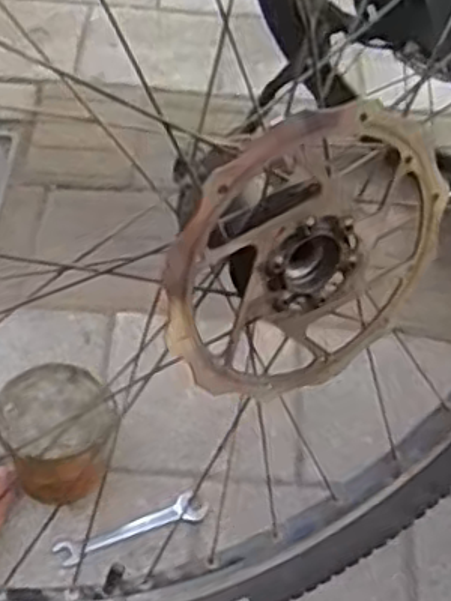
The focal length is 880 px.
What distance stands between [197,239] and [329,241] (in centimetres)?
7.7

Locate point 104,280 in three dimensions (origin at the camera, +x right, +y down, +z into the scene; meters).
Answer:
(-0.167, -0.028, 1.208)

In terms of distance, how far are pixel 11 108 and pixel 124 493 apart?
2.360ft

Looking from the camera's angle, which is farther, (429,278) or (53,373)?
(429,278)

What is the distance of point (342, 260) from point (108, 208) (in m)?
0.910

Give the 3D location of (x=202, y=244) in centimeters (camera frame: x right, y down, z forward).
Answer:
(-1.0, -2.4, 37.5)

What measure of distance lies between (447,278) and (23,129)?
704 millimetres

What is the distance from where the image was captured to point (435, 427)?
2.102 feet

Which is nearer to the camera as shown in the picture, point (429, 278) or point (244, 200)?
point (244, 200)

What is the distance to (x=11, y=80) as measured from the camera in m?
1.488

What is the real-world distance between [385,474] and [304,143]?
332 millimetres

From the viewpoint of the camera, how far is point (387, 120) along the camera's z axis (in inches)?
15.47

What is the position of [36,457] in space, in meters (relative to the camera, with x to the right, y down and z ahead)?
(-0.196, 0.163, 0.896)

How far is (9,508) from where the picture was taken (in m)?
0.952

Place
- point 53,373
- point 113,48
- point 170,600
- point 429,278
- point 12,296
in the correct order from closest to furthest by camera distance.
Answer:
point 170,600, point 53,373, point 12,296, point 429,278, point 113,48

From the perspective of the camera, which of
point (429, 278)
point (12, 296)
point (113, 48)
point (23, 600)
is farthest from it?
point (113, 48)

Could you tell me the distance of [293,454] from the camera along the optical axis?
1.074 meters

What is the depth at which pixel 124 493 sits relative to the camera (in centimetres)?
101.9

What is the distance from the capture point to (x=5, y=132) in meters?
1.415

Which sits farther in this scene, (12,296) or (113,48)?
(113,48)

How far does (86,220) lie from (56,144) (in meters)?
0.172

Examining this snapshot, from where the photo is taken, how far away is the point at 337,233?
16.37 inches

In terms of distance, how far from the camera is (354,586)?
0.956 meters
